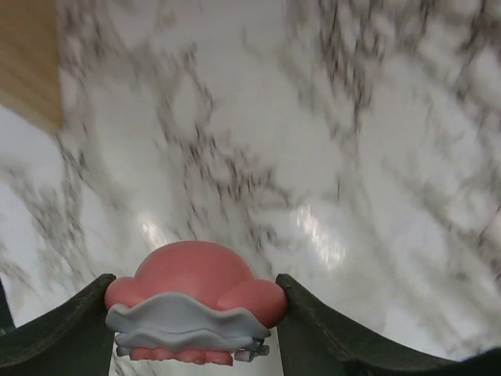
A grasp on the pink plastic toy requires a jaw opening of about four centimetres.
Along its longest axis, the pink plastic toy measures six centimetres.
